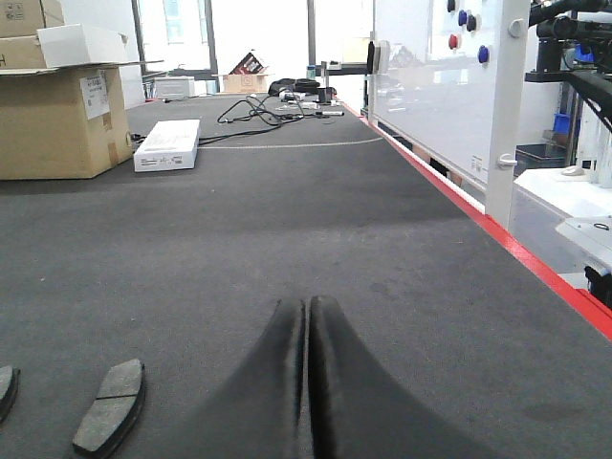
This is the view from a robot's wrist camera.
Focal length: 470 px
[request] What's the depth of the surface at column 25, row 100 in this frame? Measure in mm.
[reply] 1047
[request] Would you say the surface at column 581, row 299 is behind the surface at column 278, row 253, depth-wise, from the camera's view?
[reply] No.
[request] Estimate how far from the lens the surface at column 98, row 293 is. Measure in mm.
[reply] 569
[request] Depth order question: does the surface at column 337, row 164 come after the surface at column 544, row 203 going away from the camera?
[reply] No.
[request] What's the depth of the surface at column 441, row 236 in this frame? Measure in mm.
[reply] 700
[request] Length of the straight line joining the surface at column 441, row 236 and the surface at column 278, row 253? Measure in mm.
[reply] 242
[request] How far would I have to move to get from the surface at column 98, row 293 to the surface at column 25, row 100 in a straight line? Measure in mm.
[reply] 694
